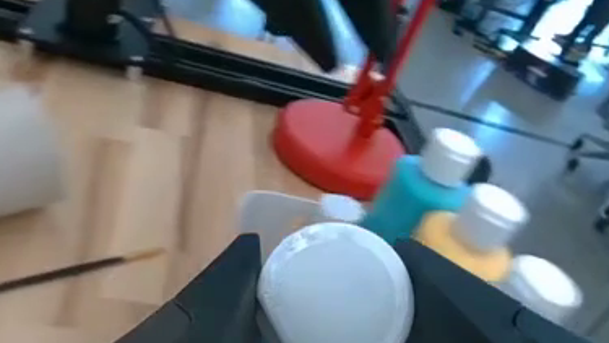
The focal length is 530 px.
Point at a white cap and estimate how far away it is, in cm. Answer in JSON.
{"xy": [333, 293], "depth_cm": 8.7}
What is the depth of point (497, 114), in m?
3.375
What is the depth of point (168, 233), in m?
0.400
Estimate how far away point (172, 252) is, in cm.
38.6
